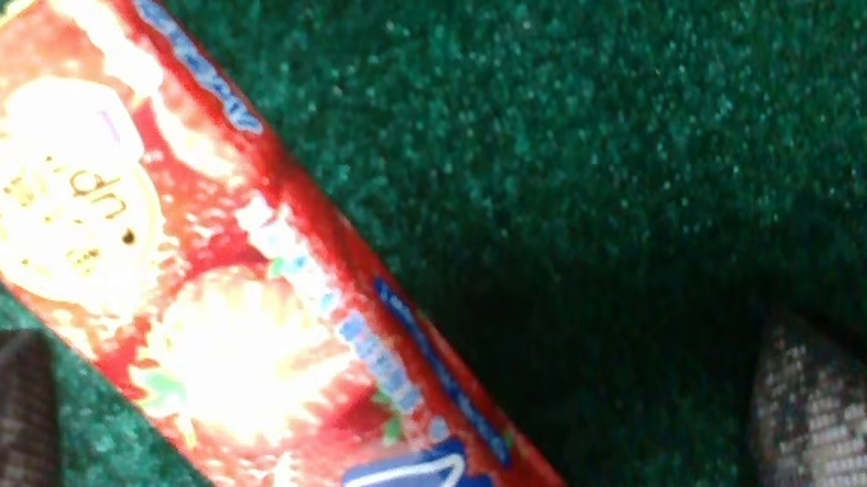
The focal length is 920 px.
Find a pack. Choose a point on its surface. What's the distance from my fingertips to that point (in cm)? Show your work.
Where the fingertips would meet: at (403, 370), depth ≈ 12.0 cm
Pack: at (182, 278), depth ≈ 9.5 cm
Ahead = object depth - fingertip depth = 9.5 - 12.0 = -2.5 cm
Right of the fingertips ≈ -2.3 cm
Down from the fingertips ≈ -1.6 cm
Total distance = √(ahead² + right² + down²) = √((-2.5)² + (-2.3)² + (-1.6)²) = 3.8 cm
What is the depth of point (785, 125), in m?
0.113
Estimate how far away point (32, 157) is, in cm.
9.0
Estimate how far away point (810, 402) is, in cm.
10.6
